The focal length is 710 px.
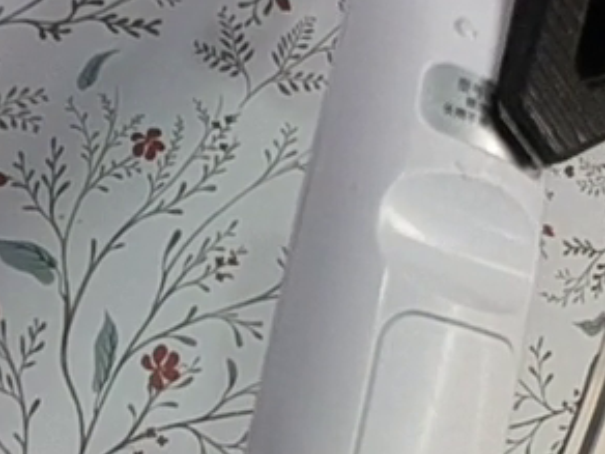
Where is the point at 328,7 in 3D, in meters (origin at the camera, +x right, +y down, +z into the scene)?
(0.013, -0.108, 0.336)

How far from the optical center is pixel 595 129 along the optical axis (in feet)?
0.37

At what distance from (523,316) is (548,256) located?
25.7 cm

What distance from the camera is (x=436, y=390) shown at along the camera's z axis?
0.10 metres

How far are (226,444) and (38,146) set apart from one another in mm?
134

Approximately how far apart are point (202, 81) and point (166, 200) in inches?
2.21

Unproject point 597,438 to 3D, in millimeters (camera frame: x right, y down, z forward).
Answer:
(153, 107, 332)

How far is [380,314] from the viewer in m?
0.10

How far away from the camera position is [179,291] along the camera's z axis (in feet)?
0.87

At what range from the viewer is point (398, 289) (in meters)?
0.10

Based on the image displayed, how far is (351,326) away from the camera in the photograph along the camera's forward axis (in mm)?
98

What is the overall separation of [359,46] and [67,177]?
17.8 centimetres

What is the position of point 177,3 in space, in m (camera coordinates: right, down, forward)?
(-0.055, -0.100, 0.300)

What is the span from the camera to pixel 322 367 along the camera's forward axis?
98 mm

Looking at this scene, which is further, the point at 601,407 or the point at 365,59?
the point at 601,407

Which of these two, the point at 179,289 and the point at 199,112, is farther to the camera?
the point at 199,112

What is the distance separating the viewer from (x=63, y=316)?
9.61 inches

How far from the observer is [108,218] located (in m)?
0.26

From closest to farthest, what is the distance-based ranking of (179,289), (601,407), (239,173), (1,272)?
(1,272) < (179,289) < (239,173) < (601,407)

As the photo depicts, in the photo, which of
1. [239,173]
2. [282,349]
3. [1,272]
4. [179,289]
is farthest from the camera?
[239,173]

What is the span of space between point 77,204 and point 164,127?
0.05 m

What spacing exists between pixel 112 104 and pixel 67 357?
4.02 inches
